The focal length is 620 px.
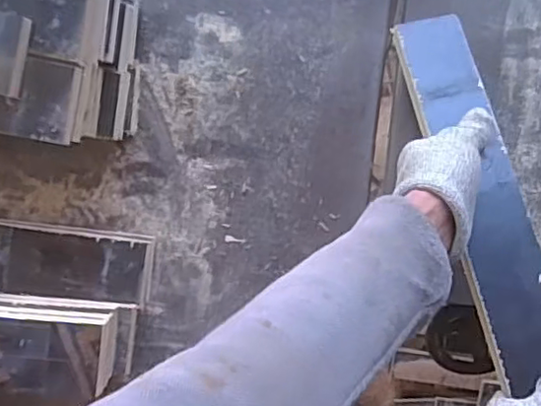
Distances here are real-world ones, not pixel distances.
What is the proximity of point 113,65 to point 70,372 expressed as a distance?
269mm

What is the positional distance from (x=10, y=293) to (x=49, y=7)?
0.264 m

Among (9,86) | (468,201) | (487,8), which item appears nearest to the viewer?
(468,201)

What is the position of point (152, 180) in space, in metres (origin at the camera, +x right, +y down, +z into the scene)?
(-0.110, -0.023, 0.626)

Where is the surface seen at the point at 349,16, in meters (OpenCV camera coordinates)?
(0.080, -0.185, 0.597)

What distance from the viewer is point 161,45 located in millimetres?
620

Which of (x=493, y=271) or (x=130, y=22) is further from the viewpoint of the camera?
(x=130, y=22)

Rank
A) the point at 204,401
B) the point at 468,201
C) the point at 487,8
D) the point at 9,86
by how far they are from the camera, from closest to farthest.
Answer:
the point at 204,401 < the point at 468,201 < the point at 9,86 < the point at 487,8

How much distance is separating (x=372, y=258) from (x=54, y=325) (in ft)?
0.968

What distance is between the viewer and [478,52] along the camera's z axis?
0.589 meters

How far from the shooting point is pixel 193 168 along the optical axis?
2.037 ft

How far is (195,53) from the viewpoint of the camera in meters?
0.617

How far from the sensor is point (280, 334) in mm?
351

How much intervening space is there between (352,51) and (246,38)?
0.104m

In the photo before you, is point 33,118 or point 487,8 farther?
point 487,8

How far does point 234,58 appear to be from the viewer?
61.3 cm

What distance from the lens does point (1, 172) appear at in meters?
0.641

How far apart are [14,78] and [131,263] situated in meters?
0.190

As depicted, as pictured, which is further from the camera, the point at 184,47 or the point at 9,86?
the point at 184,47

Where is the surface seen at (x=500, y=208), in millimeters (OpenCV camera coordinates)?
(196, 5, 500)

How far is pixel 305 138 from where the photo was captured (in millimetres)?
609

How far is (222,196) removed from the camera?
2.034 ft

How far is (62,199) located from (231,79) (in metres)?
0.199
